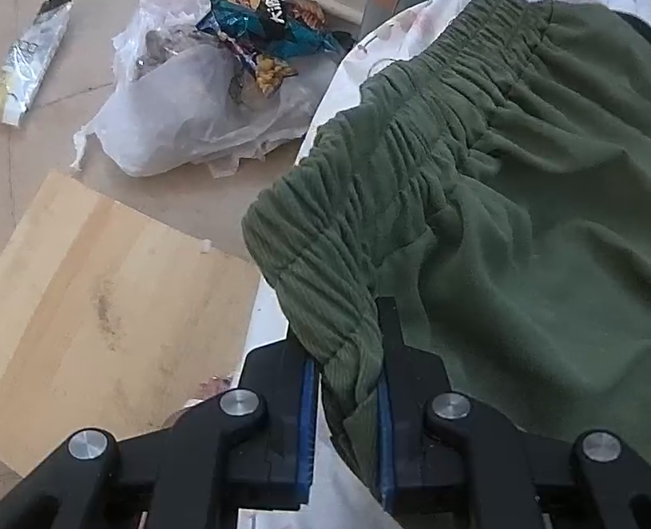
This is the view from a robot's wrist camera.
Q1. depth of the point at 64,295
Give it in cm. Answer in a sentence.
A1. The range from the camera to the point at 64,295 is 52.2 centimetres.

Q2. Is the point at 104,29 out past 200 centimetres from the camera?
A2. No.

Q3. What distance is there between the green pants near 579,232 and the point at 64,295? Give it in cm. Answer in a sentence.
A3. A straight line from the green pants near 579,232 to the point at 64,295 would be 52.9 centimetres long.

Q4. Which is nearest the camera out of the green pants near 579,232 and the point at 275,390? Answer in a sentence.
A4. Out of the green pants near 579,232 and the point at 275,390, closest to the camera is the point at 275,390.

Q5. How far away from the viewer does the point at 65,406 sit? Give it in cm. Answer in a sentence.
A5. The depth of the point at 65,406 is 48.6 centimetres.

Q6. Depth order question: does the point at 215,322 come after the point at 545,151 going away from the camera?
A6. Yes.

